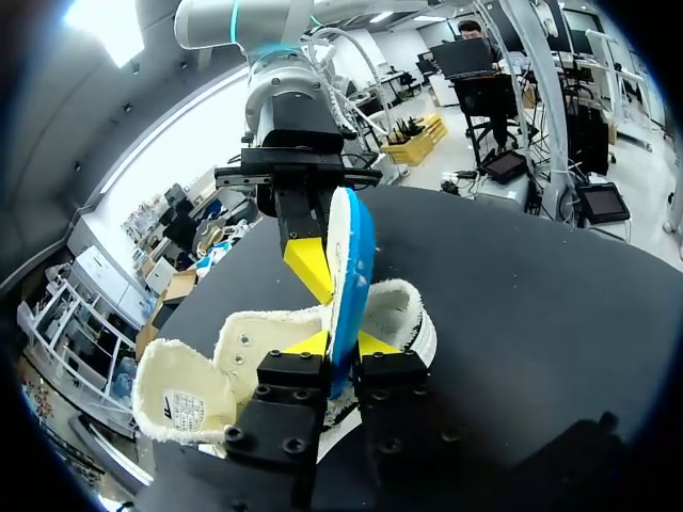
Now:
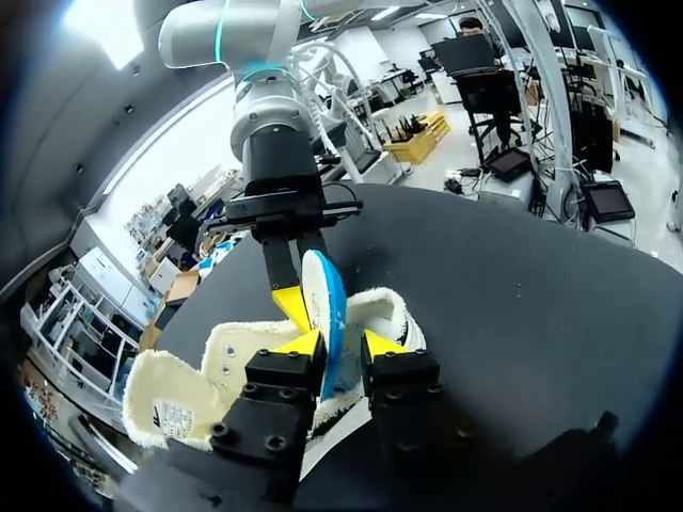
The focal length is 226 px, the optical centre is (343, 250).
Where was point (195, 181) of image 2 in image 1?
[192, 181]
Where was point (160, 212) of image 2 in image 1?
[157, 212]
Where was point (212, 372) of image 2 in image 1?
[225, 362]
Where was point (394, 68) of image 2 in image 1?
[392, 71]
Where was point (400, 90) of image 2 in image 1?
[398, 92]
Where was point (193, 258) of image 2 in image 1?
[190, 258]
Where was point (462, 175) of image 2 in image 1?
[459, 177]
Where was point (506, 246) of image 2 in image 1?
[504, 241]
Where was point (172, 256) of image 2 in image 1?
[168, 256]
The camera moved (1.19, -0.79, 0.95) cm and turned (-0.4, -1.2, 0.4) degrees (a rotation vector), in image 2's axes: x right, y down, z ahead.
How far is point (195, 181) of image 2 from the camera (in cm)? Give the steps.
Same point in image 1: (192, 181)
Lens distortion: too large to triangulate
Depth ≈ 351.1 cm
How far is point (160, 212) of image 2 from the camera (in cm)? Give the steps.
Same point in image 1: (157, 212)
Lens distortion: too large to triangulate
Depth ≈ 331.9 cm
